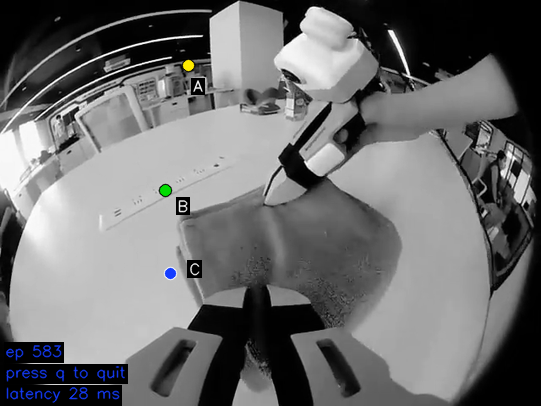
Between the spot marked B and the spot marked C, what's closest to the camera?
The spot marked C is nearer the lens.
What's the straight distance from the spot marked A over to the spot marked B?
Roughly 6721 mm.
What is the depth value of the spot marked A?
The spot marked A sits about 4313 mm away.
